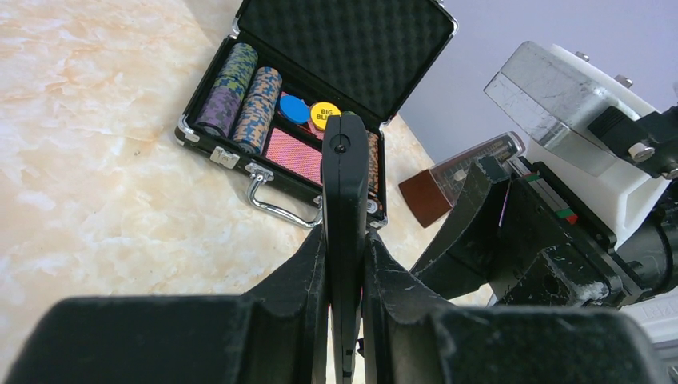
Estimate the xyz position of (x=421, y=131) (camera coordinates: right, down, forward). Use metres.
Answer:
(0.185, -0.145, 0.828)

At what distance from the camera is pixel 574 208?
145 mm

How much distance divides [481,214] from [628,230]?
0.06 m

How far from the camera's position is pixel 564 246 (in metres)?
0.14

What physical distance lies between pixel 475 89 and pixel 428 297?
0.74 m

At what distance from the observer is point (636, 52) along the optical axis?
0.57 meters

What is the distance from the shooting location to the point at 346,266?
10.8cm

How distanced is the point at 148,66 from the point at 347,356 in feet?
1.46

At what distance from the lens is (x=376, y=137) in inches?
23.27

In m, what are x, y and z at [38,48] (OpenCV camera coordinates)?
(-0.317, -0.149, 0.355)

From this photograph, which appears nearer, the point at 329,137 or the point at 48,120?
the point at 329,137

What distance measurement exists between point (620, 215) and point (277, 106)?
451mm

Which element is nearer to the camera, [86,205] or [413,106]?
[86,205]

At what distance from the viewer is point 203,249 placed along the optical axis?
14.00 inches

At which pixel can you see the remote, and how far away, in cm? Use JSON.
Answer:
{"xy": [344, 177], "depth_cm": 9.7}

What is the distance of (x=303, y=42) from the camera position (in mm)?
538

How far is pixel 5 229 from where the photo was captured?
0.878 ft

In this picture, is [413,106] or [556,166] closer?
[556,166]
